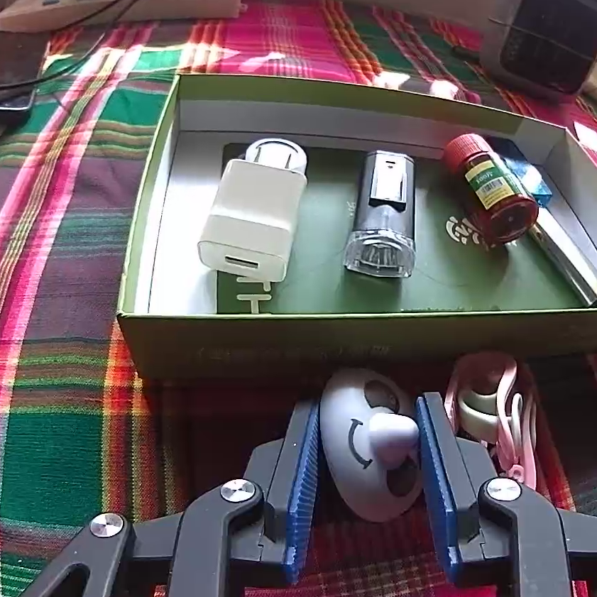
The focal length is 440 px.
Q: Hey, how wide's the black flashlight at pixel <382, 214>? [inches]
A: Approx. 1 in
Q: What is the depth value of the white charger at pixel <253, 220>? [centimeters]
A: Approx. 15 cm
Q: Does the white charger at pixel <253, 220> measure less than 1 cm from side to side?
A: Nope
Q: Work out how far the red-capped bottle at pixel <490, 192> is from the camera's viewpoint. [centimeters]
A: Approx. 20 cm
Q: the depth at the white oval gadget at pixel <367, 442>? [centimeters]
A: Approx. 11 cm
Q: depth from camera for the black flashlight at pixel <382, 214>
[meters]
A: Approx. 0.17 m
